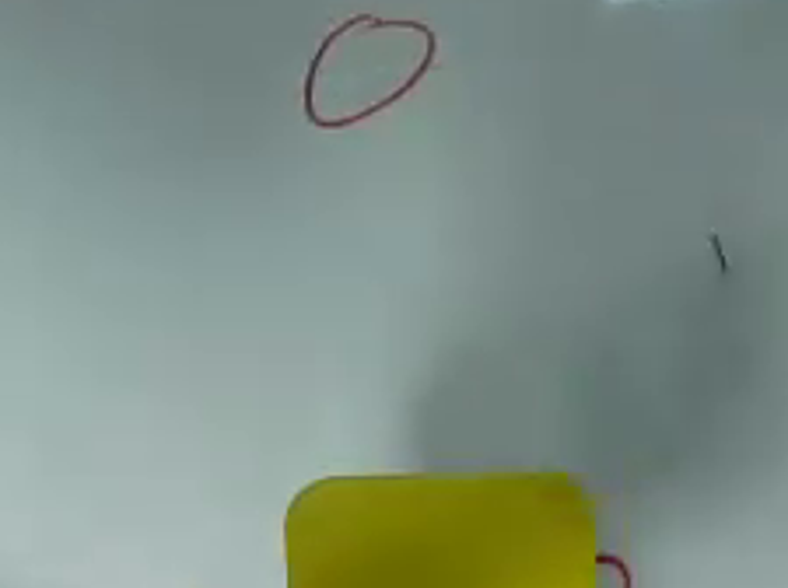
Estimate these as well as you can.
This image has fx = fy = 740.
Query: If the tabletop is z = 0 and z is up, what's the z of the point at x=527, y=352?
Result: 0 mm
